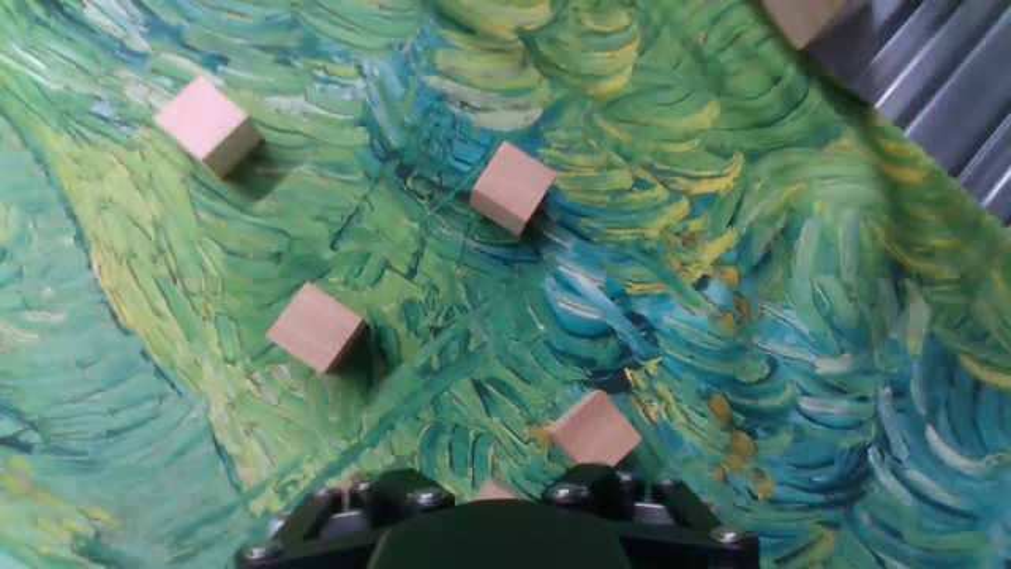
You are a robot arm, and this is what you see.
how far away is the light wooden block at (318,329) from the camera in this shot 12 in
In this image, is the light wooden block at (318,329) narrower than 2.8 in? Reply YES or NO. YES
